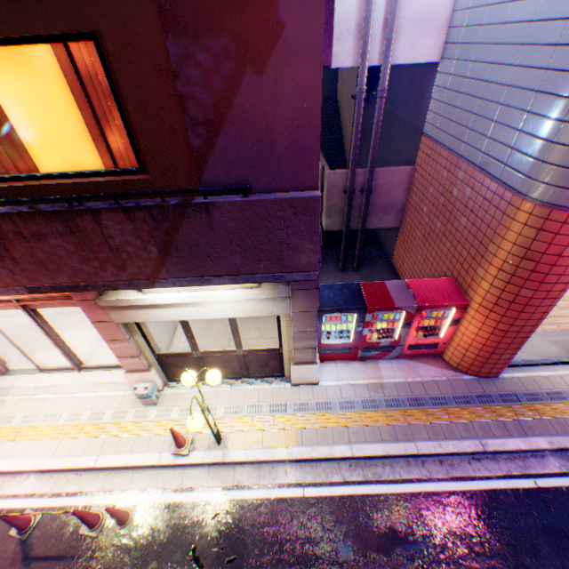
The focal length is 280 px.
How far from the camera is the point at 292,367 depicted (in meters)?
6.78

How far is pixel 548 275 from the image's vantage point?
5086 mm

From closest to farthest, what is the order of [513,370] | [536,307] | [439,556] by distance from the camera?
[439,556] → [536,307] → [513,370]

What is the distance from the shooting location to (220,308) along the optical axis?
5461 mm

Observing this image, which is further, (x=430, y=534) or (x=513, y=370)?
(x=513, y=370)

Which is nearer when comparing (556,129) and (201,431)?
(556,129)

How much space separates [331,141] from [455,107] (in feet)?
20.6

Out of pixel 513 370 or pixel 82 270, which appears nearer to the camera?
pixel 82 270

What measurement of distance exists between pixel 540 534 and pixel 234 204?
302 inches

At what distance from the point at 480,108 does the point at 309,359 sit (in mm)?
6324

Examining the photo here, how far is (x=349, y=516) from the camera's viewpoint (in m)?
5.40

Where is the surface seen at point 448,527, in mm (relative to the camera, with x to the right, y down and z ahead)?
(3011, 4464, 5223)

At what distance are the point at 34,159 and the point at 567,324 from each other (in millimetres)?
13377

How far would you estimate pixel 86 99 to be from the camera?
414 cm

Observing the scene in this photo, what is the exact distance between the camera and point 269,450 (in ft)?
20.2

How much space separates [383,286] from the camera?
689 centimetres

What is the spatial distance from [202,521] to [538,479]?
22.0 ft

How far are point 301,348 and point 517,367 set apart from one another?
580 centimetres

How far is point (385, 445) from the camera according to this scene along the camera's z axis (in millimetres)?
6117

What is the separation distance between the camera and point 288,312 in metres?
5.57

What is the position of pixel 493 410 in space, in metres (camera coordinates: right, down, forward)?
(4.84, 2.91, 6.57)

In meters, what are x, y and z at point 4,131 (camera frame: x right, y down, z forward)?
(-4.09, -2.23, 4.14)

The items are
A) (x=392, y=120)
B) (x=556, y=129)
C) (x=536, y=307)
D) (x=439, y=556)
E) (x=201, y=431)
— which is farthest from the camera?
(x=392, y=120)
